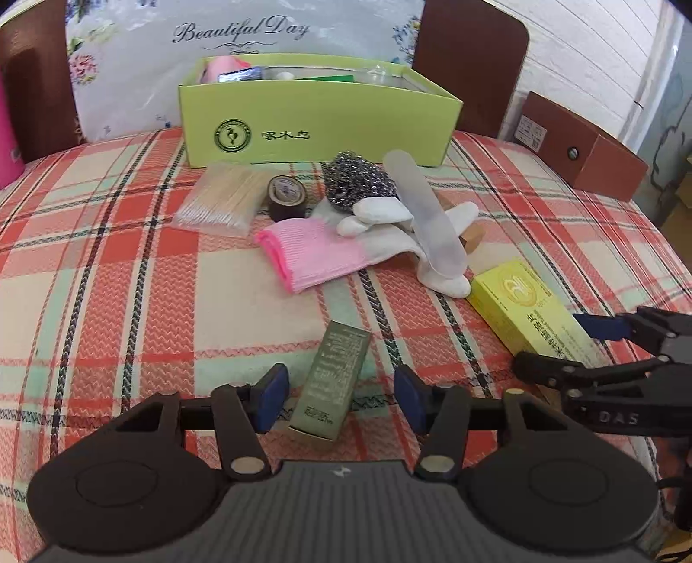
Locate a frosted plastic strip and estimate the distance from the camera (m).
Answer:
(428, 217), 0.233 m

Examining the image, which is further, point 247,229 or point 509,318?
point 247,229

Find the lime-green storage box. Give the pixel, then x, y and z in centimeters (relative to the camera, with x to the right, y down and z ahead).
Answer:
[320, 126], at (-2.0, -15.9, 27.8)

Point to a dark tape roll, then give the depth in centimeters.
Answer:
(286, 197), 23.6 centimeters

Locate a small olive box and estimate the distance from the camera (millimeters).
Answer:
[335, 381], 144 millimeters

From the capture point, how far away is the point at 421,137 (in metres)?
0.31

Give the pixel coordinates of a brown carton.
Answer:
(584, 152)

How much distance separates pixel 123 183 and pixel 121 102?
18.2cm

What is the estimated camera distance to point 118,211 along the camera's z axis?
0.23m

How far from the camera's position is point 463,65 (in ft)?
1.26

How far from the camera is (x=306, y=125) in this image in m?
0.27

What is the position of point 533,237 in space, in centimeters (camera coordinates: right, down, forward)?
(20.8, -6.1, 30.1)

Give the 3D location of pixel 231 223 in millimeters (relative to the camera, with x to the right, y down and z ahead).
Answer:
(-82, -52, 227)

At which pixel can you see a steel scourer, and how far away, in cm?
(359, 184), 22.1 cm

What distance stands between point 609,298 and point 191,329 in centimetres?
39.7

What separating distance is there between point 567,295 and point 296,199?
25.9 centimetres

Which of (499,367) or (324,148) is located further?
(324,148)

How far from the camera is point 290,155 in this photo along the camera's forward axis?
0.973ft

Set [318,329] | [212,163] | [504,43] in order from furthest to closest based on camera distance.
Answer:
[504,43] → [212,163] → [318,329]

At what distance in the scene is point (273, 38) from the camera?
0.31m

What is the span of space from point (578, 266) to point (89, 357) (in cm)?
44.5

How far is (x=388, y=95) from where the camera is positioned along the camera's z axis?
0.858ft

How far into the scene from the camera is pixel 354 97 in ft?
0.85
